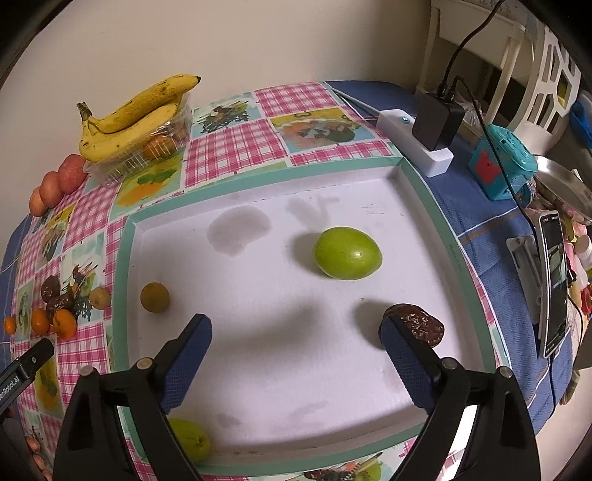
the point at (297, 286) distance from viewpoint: 17.5 cm.
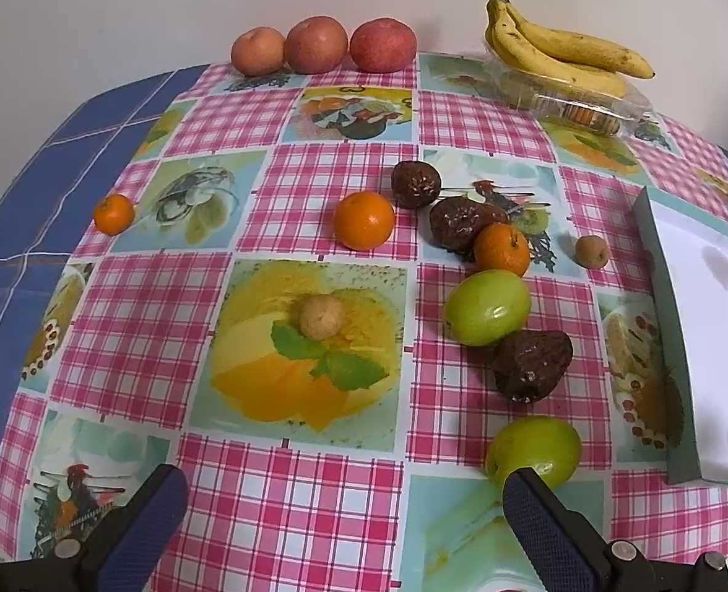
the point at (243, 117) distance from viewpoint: 34.5 cm.
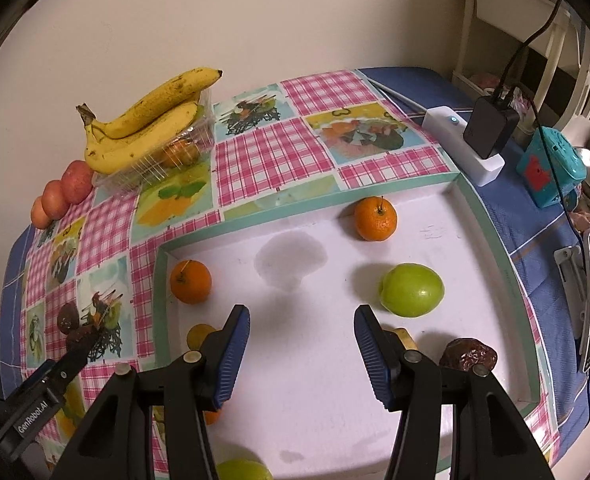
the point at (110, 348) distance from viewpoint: 18.8 cm.
